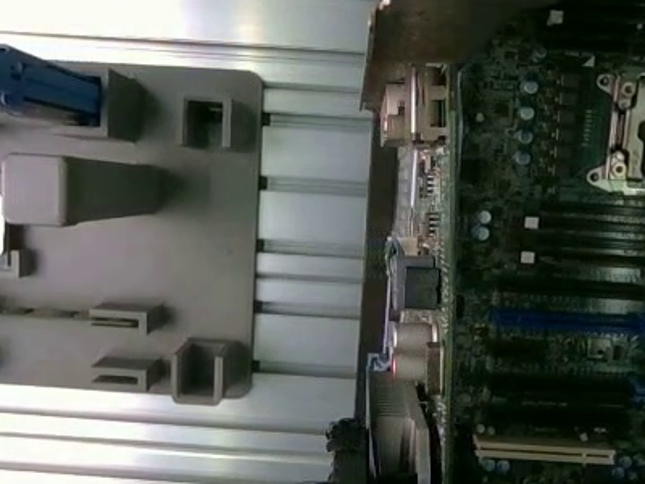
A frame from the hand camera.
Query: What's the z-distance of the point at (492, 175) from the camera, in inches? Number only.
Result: 14.8
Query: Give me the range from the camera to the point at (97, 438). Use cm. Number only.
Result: 43.1
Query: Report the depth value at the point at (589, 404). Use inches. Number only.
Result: 15.1
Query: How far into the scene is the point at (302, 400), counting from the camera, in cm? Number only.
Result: 41.6
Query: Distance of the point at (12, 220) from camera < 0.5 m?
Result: yes
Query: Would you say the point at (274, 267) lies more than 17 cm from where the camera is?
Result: yes
